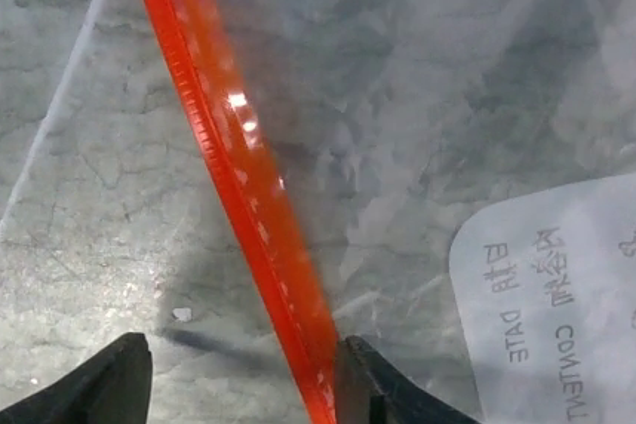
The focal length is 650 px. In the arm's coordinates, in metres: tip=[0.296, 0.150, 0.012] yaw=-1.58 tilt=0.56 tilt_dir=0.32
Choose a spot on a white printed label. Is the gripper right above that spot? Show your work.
White printed label: at (581, 258)
Spot straight below the gripper: (245, 337)
Gap right in the image ≈ 0.073 m
Gap up in the image ≈ 0.025 m
Image right, in the arm's axes = (cos(yaw), sin(yaw)) = (cos(-1.58), sin(-1.58)) = (-0.009, -1.000)
Image up, in the arm's axes = (-sin(yaw), cos(yaw)) = (1.000, -0.009)
Move = gap right * image right + gap up * image up = 0.073 * (-0.009, -1.000) + 0.025 * (1.000, -0.009) = (0.024, -0.073) m
Goal = tip + move = (0.296, 0.150) + (0.024, -0.073) = (0.320, 0.077) m
Length of the move = sqrt(0.024^2 + (-0.073)^2) = 0.077 m
Lined up (within 0.02 m)? 0.077 >= 0.02, so no
